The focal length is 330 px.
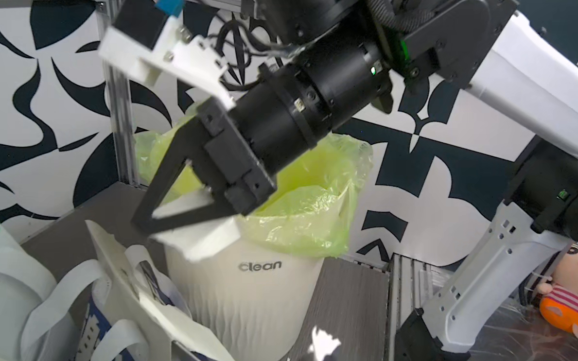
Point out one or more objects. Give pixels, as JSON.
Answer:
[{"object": "white scrap", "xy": [324, 344]}]

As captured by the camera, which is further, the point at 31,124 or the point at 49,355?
the point at 31,124

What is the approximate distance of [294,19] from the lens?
19.9 cm

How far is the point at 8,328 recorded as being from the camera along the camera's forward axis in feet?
1.06

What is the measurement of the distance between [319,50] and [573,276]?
737mm

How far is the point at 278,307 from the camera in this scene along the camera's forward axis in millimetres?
437

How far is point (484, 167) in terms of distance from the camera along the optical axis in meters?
0.64

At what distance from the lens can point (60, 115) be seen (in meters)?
0.71

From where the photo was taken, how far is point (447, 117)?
62.2 centimetres

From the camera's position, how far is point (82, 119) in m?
0.76

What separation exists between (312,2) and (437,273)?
28.26 inches

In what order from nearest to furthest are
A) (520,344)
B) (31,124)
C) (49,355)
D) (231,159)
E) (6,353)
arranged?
(231,159) < (6,353) < (49,355) < (520,344) < (31,124)

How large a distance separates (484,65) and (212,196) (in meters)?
0.22

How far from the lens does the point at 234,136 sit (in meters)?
0.20

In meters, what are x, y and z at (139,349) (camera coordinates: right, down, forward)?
(-0.129, 0.139, 0.292)

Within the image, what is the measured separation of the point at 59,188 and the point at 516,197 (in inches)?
33.36

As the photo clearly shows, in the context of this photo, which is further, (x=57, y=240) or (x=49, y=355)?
(x=57, y=240)

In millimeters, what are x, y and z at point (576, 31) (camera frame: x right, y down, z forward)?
(467, -225, 502)
